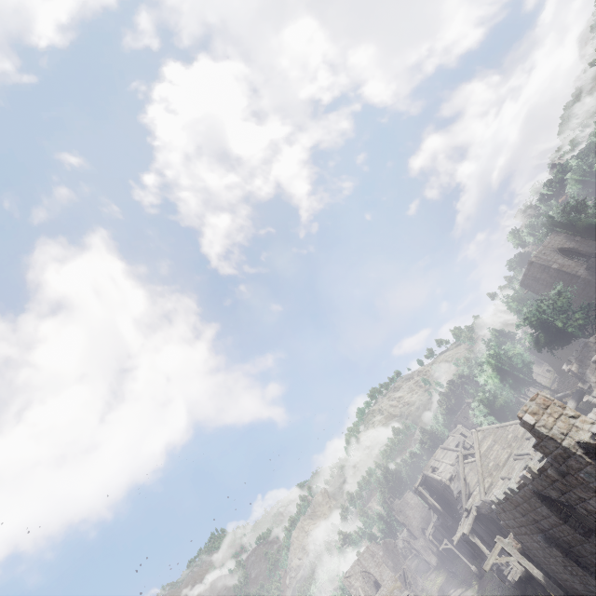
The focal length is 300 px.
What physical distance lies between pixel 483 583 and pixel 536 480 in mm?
36186

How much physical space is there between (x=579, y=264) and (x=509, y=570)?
28.4 m

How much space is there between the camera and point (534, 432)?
31.3 ft

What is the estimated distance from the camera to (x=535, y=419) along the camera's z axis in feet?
31.0

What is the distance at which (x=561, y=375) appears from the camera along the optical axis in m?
38.9

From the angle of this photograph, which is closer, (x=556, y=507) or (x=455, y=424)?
(x=556, y=507)

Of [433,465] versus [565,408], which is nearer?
[565,408]

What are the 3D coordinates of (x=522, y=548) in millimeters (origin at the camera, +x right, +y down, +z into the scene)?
(13030, 14541, 17266)

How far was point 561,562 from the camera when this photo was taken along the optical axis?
45.9 ft

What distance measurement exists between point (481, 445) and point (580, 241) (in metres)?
25.3

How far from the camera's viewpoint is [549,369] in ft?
165

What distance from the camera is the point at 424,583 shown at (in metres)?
57.7

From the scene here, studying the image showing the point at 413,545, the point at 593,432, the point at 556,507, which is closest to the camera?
the point at 593,432

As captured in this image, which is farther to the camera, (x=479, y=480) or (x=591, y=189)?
(x=591, y=189)

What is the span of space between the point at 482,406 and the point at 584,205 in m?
26.9

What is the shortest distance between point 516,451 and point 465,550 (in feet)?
107

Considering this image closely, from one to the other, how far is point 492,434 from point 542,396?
2018cm

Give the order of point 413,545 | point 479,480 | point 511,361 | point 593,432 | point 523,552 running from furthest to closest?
point 413,545
point 511,361
point 479,480
point 523,552
point 593,432

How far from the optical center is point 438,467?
4566cm

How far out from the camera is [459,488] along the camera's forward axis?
32531 mm

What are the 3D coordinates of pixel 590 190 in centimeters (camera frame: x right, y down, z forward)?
(7820, -2872, 7956)

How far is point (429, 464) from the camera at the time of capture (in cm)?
4419

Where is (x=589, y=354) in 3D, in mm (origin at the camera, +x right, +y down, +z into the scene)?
(23497, 4535, 23984)
